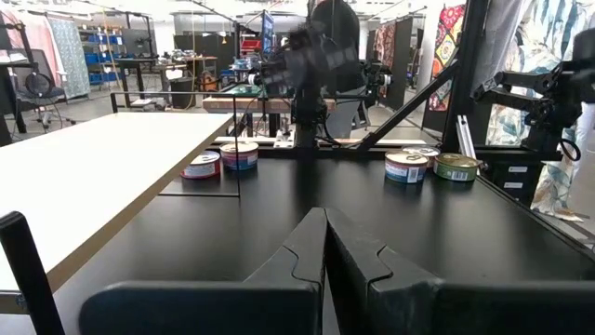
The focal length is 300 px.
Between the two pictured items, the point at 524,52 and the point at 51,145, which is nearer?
the point at 51,145

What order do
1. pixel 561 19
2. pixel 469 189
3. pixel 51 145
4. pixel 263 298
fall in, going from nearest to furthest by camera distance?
pixel 263 298 < pixel 51 145 < pixel 469 189 < pixel 561 19

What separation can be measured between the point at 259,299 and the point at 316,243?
0.142 feet

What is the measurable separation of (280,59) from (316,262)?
55.9 cm

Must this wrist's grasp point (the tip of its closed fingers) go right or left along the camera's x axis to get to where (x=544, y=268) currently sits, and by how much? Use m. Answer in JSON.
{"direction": "right", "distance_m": 0.289}

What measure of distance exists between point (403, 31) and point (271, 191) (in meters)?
4.601

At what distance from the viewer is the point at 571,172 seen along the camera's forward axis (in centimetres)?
221.3

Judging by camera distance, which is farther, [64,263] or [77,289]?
[77,289]

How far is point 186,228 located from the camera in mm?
445

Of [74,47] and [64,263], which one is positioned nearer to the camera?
[64,263]

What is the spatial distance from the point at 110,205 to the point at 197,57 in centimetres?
467.6

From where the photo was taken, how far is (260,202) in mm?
528

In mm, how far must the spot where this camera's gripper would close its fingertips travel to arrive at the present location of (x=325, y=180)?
506

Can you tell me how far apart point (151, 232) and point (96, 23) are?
16.947 feet

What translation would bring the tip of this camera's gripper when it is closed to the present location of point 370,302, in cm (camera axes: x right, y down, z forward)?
(0.4, 0.7, -5.0)

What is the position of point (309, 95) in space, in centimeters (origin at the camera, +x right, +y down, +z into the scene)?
(2.2, -17.0, 68.8)

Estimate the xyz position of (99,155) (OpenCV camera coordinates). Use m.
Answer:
(-0.191, -0.014, 0.286)

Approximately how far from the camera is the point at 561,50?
7.741 feet

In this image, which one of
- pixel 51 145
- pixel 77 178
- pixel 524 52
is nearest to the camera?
pixel 77 178

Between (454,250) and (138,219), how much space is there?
46.6 cm

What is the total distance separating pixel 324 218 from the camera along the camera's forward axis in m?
0.094

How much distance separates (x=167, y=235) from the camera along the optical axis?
0.427 m

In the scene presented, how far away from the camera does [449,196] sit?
0.550m

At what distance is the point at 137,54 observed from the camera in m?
4.367

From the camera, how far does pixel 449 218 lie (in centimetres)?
47.7

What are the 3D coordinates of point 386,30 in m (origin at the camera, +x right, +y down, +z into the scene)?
(1.297, -2.083, 4.466)

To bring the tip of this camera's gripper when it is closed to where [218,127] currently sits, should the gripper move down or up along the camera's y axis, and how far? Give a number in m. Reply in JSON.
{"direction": "up", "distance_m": 0.075}
